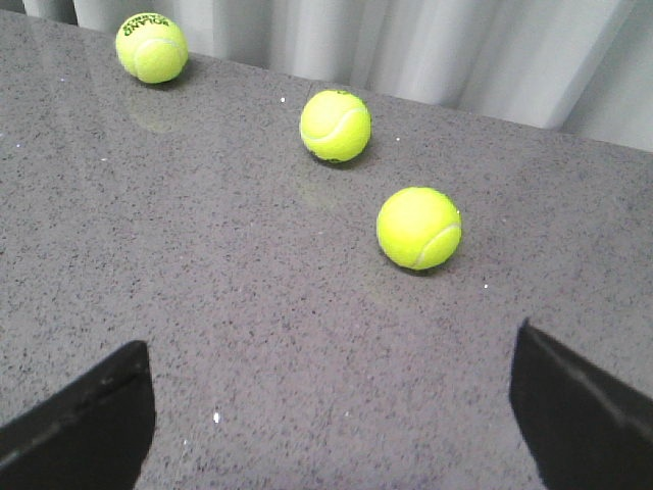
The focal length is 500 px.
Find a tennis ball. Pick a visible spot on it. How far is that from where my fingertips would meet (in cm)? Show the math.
Where the fingertips would meet: pixel (336, 371), depth ≈ 11.7 cm
Tennis ball: pixel (418, 222), depth ≈ 38.3 cm
Forward = object depth - fingertip depth = 38.3 - 11.7 = 26.6 cm
Right of the fingertips ≈ 7.0 cm
Down from the fingertips ≈ -4.0 cm
Total distance = sqrt(forward^2 + right^2 + down^2) = sqrt(26.6^2 + 7.0^2 + (-4.0)^2) = 27.8 cm
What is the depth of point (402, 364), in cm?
36.4
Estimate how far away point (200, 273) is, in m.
0.389
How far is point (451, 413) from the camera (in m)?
0.345
